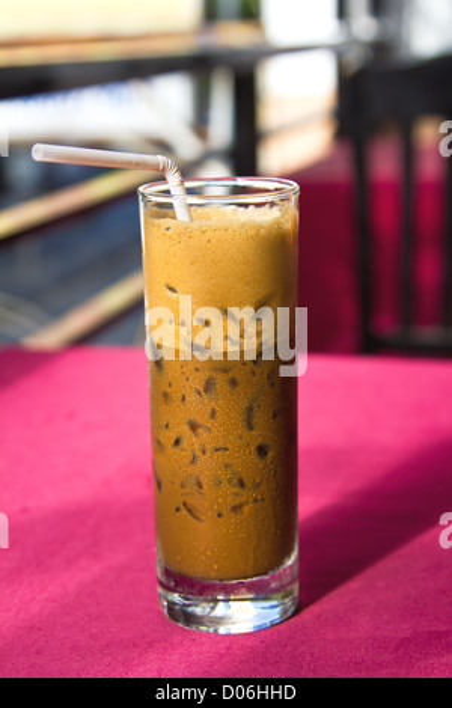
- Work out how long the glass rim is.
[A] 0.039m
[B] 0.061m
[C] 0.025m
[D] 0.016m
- [B]
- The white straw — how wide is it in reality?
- 0.005m.
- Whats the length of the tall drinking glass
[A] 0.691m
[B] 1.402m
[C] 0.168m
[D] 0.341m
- [C]
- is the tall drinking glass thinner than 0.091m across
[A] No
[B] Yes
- [B]
